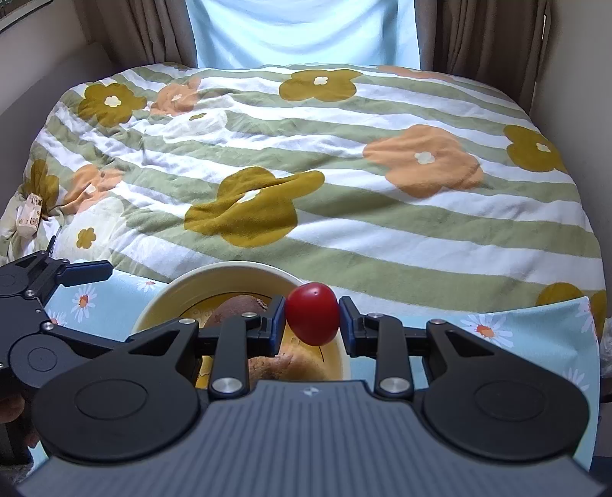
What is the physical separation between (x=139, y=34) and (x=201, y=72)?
0.523 meters

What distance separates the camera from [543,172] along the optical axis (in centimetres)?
54.0

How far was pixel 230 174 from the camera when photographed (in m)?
0.677

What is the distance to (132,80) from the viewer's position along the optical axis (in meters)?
1.010

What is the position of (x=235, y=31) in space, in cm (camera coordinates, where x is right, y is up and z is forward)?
(-37.4, 103.8, 114.0)

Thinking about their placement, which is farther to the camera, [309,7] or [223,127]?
[309,7]

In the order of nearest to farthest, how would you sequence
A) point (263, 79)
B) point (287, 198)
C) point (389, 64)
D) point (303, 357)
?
point (303, 357) < point (287, 198) < point (263, 79) < point (389, 64)

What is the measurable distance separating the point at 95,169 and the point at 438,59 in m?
1.454

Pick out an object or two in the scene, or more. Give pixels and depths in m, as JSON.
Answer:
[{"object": "red tomato", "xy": [313, 318], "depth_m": 0.129}, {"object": "bowl", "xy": [245, 273], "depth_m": 0.254}]

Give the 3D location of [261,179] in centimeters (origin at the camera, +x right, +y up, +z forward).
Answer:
(-10.9, 12.9, 63.6)

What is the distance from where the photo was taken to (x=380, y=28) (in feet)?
3.388

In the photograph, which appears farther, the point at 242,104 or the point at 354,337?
the point at 242,104

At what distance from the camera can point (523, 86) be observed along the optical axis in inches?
32.80

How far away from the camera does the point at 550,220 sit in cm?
44.7

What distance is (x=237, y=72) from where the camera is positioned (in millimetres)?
981

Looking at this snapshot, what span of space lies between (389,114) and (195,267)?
0.646 m

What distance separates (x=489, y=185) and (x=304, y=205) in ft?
1.398

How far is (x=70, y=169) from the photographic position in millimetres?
727
